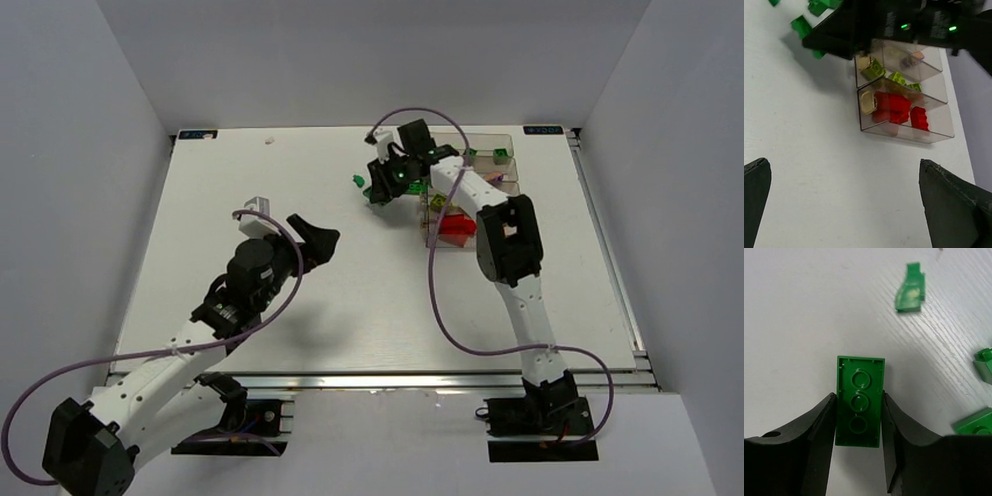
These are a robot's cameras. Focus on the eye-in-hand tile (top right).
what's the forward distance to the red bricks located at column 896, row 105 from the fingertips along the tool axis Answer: Approximately 0.273 metres.
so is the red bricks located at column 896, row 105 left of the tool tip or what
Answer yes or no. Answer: No
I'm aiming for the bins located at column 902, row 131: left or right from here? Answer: Right, as far as I can tell.
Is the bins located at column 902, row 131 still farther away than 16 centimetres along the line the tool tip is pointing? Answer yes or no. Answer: Yes
